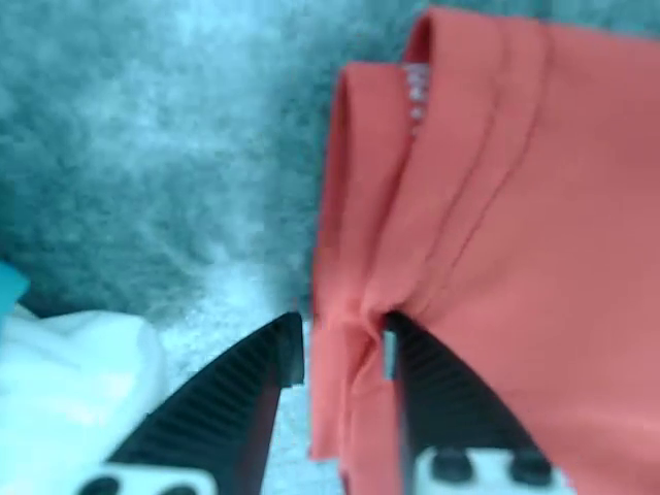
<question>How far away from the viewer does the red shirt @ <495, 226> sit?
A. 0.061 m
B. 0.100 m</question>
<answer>B.</answer>
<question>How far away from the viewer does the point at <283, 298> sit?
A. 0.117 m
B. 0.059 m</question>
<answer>A.</answer>
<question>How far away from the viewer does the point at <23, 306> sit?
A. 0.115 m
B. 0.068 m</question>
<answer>A.</answer>
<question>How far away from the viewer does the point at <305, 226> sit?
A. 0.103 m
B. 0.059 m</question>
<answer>A.</answer>
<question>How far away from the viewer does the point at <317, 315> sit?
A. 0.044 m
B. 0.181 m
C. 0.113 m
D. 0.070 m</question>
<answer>C.</answer>
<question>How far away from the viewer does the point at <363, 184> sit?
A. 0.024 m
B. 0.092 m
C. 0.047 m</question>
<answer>B.</answer>
